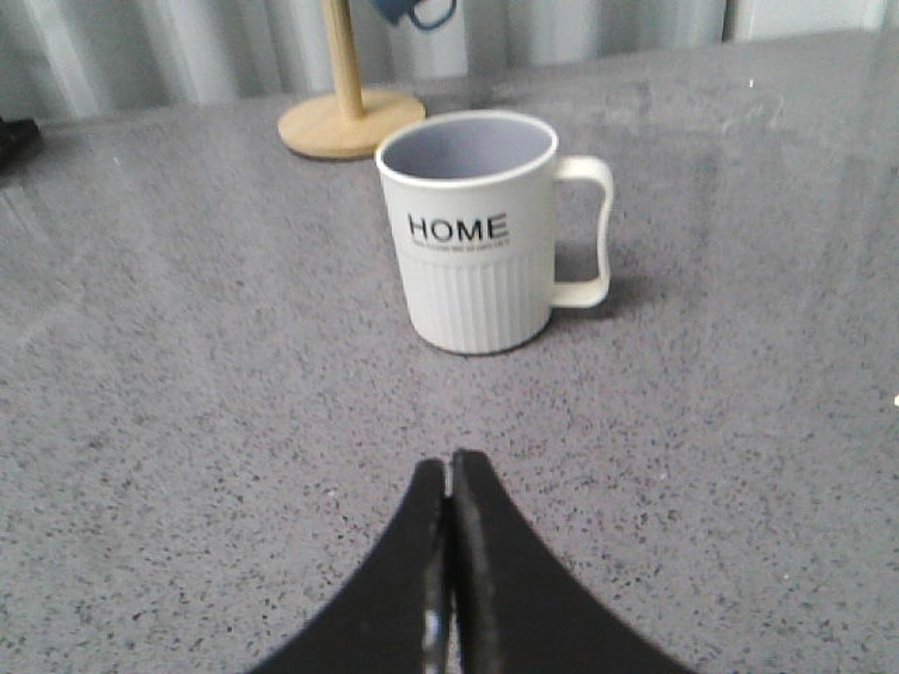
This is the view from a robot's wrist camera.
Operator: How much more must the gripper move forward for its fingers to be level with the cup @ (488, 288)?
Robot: Around 18.3 centimeters forward.
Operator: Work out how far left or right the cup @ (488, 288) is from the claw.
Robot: I'd say 1.6 centimeters right.
